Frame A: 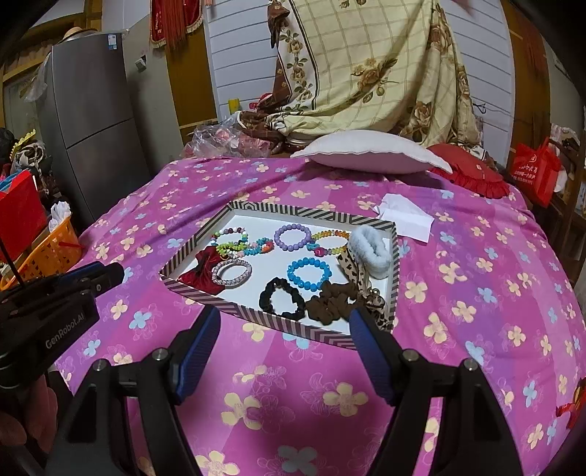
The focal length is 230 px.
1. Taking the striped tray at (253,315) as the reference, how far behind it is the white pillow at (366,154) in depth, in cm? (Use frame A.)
The difference in camera distance, the white pillow at (366,154) minus the striped tray at (253,315), is 23.5 centimeters.
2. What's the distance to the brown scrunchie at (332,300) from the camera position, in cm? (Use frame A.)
Looking through the camera, the brown scrunchie at (332,300) is about 26.6 centimeters away.
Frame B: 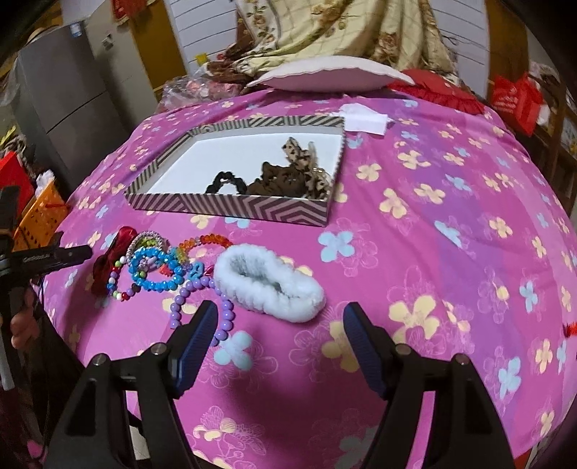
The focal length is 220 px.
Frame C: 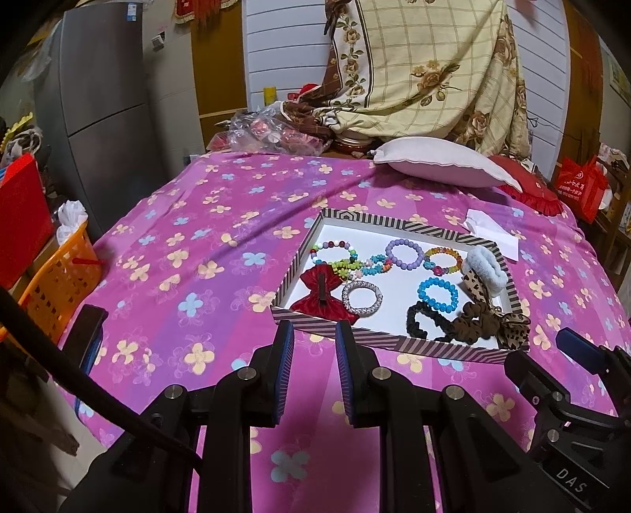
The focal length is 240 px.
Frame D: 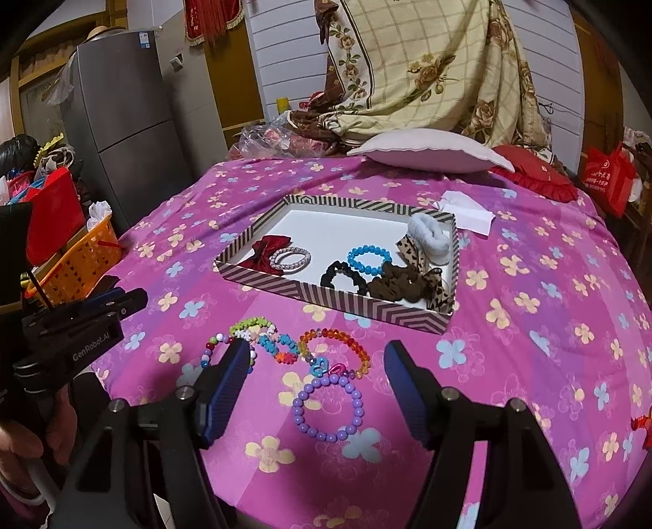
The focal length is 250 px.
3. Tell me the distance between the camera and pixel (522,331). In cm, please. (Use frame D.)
The distance from the camera to pixel (522,331) is 21.6 centimeters.
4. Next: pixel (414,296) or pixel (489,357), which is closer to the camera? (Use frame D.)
Of pixel (414,296) and pixel (489,357), the shallower in depth is pixel (489,357).
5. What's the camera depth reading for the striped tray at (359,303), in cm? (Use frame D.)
The distance from the camera to the striped tray at (359,303) is 27.2 centimeters.
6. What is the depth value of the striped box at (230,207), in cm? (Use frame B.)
The camera's distance to the striped box at (230,207) comes out to 24.1 centimeters.
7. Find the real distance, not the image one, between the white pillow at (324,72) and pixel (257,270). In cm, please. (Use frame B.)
The segment joining the white pillow at (324,72) and pixel (257,270) has a length of 53.0 centimeters.
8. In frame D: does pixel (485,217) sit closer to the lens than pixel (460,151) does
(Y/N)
Y.
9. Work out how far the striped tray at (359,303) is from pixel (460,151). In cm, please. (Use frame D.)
The distance of the striped tray at (359,303) from pixel (460,151) is about 48.0 centimeters.
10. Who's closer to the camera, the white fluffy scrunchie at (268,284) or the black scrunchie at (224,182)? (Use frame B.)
Of the white fluffy scrunchie at (268,284) and the black scrunchie at (224,182), the lower depth value goes to the white fluffy scrunchie.
